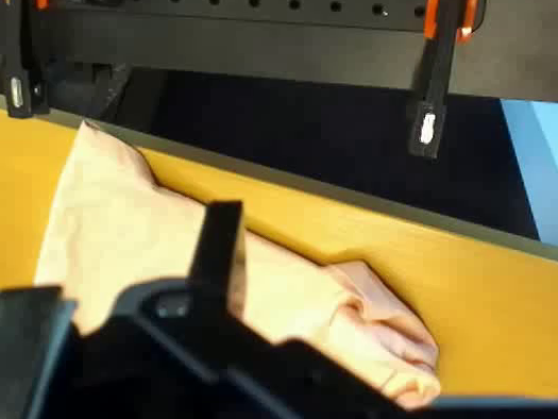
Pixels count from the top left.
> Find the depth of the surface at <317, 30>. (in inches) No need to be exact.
I'd estimate 19 inches.
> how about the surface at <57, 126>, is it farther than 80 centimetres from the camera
No.
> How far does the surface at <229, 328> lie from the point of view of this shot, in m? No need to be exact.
I'd say 0.11 metres.
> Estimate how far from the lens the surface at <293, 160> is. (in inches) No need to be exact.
About 53 inches.
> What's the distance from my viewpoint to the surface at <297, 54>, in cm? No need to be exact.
50 centimetres or so.
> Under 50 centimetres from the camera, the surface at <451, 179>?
No.
